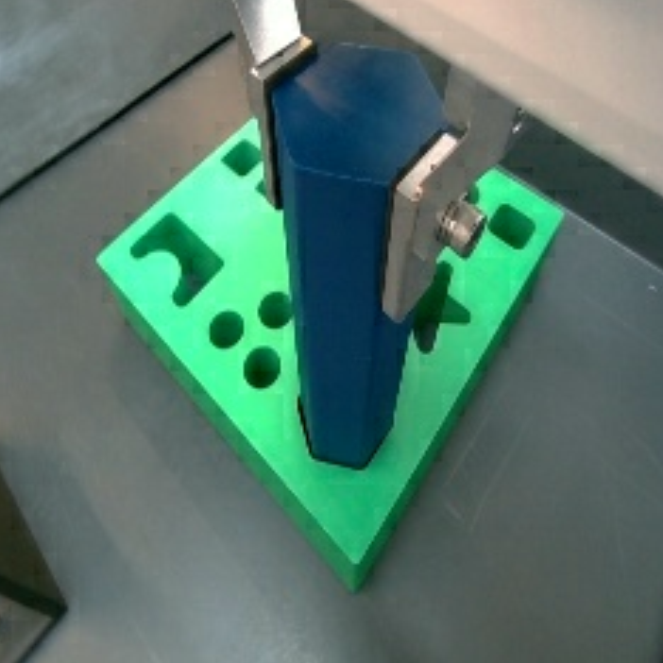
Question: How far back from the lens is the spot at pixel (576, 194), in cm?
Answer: 36.4 cm

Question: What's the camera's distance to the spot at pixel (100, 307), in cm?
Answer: 33.9 cm

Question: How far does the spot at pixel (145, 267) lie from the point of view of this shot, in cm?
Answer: 29.4 cm

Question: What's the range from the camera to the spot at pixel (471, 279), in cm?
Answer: 28.6 cm

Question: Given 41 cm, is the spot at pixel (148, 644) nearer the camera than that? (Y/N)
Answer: Y

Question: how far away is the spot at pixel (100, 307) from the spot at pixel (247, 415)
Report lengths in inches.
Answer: 6.7 in

